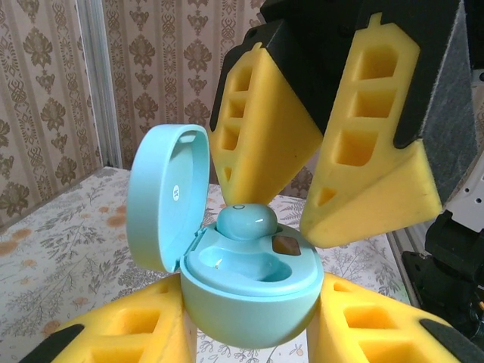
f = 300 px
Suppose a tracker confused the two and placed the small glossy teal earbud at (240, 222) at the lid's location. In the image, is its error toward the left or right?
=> Left.
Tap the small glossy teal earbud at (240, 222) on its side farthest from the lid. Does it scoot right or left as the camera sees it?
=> Left.
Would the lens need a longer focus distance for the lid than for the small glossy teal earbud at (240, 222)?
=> No.
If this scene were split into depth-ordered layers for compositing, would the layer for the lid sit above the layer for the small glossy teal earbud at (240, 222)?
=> Yes.
